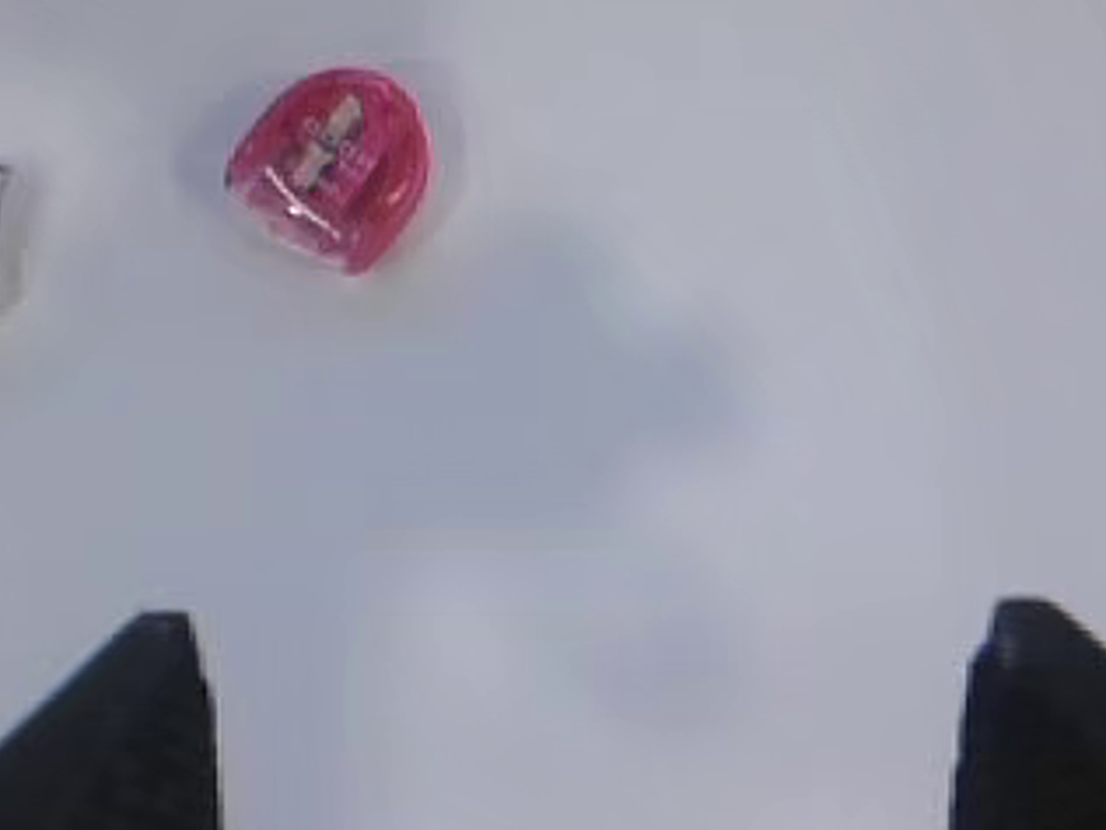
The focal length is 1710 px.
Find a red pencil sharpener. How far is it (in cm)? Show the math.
Location: (334, 166)
Opposite edges: (271, 236), (407, 100)
Span in the image = √((407 − 271)² + (236 − 100)²) = 192 px
True span ≈ 4.0 cm
Distance from the camera = focal length × true span / span in the image = 1710 × 4.0 / 192 = 35.6 cm
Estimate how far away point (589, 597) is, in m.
0.359
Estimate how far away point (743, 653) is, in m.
0.357
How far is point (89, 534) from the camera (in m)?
0.359
